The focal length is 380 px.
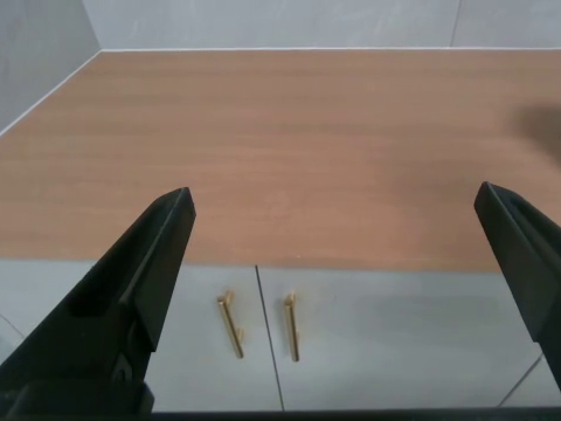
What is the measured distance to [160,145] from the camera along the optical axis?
0.585 metres

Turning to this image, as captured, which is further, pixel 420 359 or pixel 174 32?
pixel 174 32

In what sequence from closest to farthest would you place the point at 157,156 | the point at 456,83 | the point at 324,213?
the point at 324,213 → the point at 157,156 → the point at 456,83

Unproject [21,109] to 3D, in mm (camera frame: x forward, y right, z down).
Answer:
(695, -448, -175)

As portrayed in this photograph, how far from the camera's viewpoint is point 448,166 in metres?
0.507

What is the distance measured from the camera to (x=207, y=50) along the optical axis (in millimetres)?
878

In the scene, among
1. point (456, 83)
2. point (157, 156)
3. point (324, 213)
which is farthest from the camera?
point (456, 83)

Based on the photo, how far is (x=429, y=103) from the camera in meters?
0.648

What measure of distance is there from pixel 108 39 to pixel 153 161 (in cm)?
50.9

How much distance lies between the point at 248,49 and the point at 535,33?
24.84 inches

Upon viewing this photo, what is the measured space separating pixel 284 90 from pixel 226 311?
420mm

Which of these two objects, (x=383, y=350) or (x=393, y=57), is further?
(x=393, y=57)

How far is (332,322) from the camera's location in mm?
508

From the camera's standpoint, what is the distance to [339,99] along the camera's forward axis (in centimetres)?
67.2

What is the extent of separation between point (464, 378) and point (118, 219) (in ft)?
1.969

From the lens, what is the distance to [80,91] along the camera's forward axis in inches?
29.40

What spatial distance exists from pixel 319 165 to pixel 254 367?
0.368m

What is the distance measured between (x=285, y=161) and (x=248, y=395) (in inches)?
19.77

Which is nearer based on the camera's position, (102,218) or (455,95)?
(102,218)

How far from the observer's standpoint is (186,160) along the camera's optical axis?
0.551 m

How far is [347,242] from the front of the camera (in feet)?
1.361

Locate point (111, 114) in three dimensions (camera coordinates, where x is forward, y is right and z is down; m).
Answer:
(0.671, -0.285, -0.163)

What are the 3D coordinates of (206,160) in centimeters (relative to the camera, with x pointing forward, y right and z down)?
(54.8, -10.3, -7.0)
